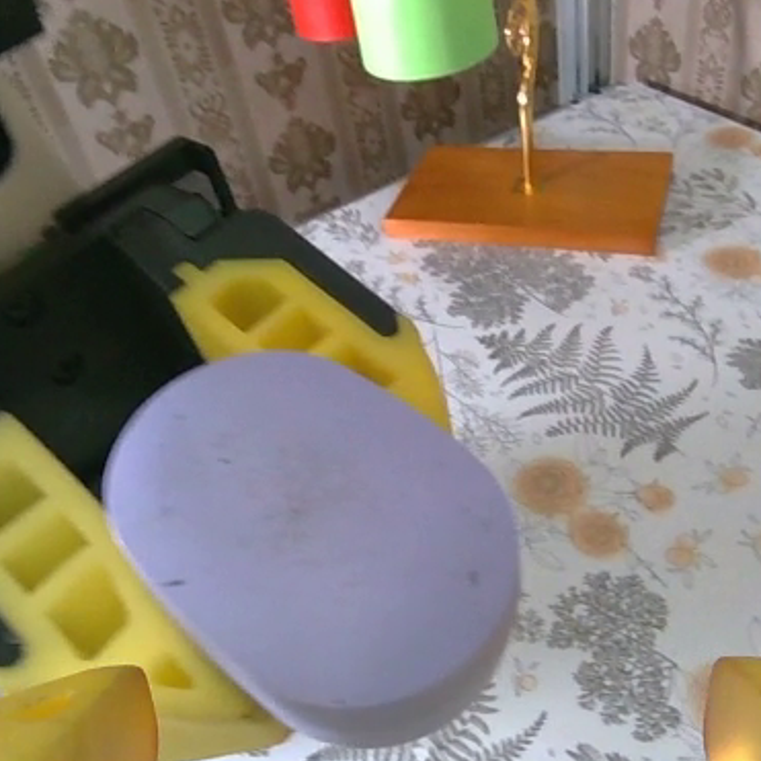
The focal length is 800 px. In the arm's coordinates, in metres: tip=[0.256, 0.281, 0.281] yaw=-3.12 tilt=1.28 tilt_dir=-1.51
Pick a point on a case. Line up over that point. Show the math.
Case: at (314, 544)
Where the gripper would land: (430, 702)
Error right in the image ≈ -0.012 m
Error up in the image ≈ 0.015 m
Image right, in the arm's axes = (cos(yaw), sin(yaw)) = (cos(-3.12), sin(-3.12)) = (-1.000, -0.022)
Image up, in the arm's axes = (-sin(yaw), cos(yaw)) = (0.022, -1.000)
Move = error right × image right + error up × image up = -0.012 × (-1.000, -0.022) + 0.015 × (0.022, -1.000) = (0.012, -0.015) m
Target = tip + move = (0.256, 0.281) + (0.012, -0.015) = (0.268, 0.266) m
Distance to move = √(0.012² + (-0.015)²) = 0.019 m
Already lined up (within 0.02 m)? 0.019 < 0.02, so yes
